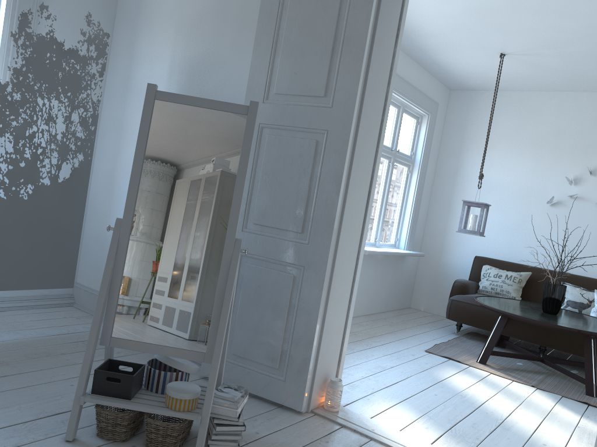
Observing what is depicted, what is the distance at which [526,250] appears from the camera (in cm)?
590

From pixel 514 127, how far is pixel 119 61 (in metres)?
4.42

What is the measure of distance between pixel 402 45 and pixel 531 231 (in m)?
2.57

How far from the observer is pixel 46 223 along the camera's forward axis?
327 centimetres

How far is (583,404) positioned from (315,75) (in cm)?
305

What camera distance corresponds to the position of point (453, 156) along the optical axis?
6.44 m

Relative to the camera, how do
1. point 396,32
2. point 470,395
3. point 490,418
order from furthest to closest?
point 470,395
point 490,418
point 396,32

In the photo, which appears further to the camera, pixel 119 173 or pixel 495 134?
pixel 495 134

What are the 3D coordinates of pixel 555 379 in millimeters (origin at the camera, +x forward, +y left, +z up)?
(4290, -2136, -1220)

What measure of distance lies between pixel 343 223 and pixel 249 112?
0.81 m

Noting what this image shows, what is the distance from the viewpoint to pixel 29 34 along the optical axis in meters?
2.99

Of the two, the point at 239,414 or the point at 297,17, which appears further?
the point at 297,17

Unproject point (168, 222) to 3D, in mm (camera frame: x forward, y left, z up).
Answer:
(2216, 556, 44)

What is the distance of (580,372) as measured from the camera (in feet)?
15.4

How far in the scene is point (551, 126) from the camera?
5812 millimetres

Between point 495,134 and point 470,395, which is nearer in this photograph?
point 470,395

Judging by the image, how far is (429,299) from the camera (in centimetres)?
653

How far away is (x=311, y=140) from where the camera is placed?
270 centimetres

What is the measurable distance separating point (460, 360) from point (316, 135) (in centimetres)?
263

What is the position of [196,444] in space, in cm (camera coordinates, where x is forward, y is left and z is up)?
(207, 41, -85)

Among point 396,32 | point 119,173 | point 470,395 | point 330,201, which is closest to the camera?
point 330,201

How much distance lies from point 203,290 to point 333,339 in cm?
93

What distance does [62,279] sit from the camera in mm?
3417
